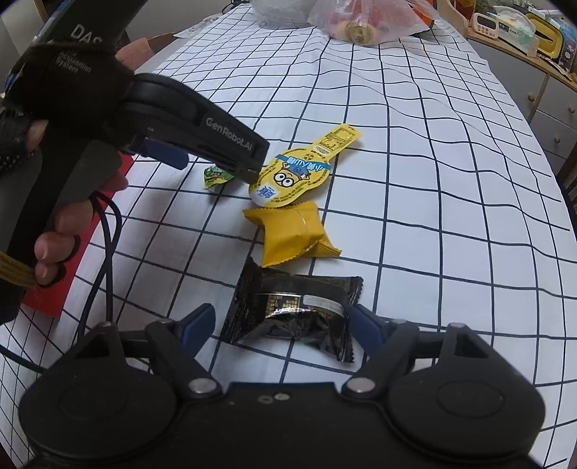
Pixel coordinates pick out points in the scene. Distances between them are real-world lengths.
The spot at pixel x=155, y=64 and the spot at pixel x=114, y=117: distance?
567 millimetres

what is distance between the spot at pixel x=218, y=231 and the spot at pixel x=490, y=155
282 millimetres

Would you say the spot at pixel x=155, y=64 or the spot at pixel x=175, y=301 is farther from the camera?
the spot at pixel x=155, y=64

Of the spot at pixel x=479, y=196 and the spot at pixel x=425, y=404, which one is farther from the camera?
the spot at pixel x=479, y=196

